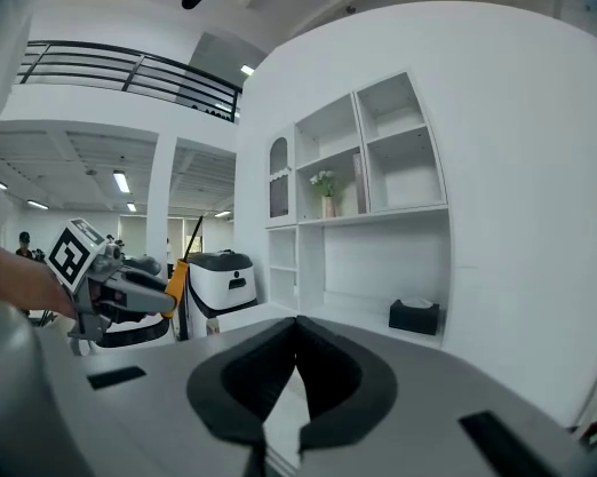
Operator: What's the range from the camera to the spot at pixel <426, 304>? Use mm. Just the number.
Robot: 604
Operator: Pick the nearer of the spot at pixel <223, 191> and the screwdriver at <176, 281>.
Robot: screwdriver at <176, 281>
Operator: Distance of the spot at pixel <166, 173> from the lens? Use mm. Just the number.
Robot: 1455
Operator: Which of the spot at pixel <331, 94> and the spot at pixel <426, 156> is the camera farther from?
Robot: spot at pixel <331, 94>
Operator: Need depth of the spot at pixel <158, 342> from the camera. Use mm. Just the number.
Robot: 814
